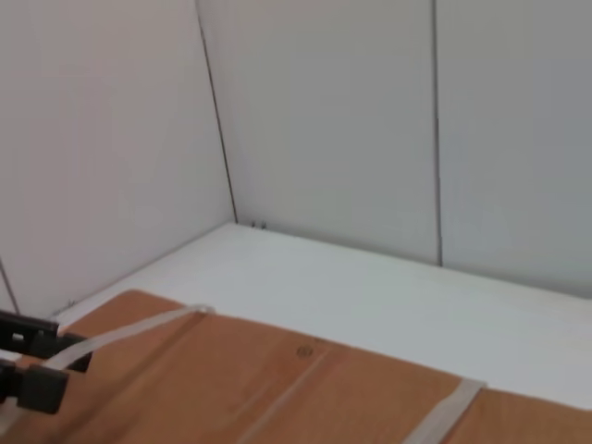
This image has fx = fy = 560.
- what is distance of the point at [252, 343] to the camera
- About 0.657 m from the camera.
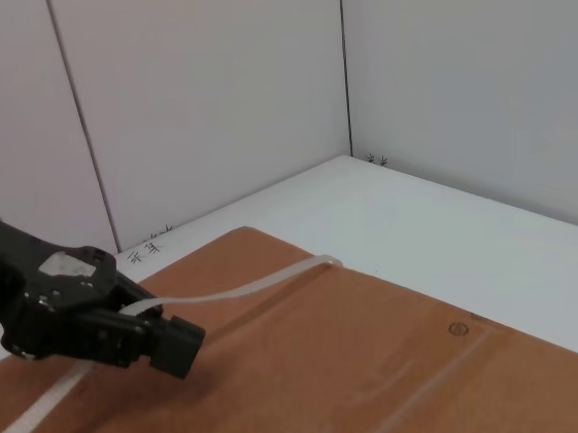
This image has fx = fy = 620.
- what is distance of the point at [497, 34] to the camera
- About 0.750 m from the camera.
